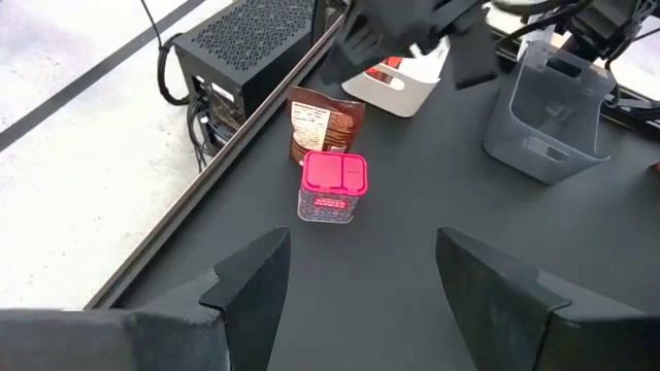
Operator: Quick one: is the pink box under 10 centimetres wide?
Robot: yes
Operator: Checking: how far is the pink box from my camera right now? Answer in a sentence.
Robot: From the viewpoint of this photo, the pink box is 33.4 centimetres away.
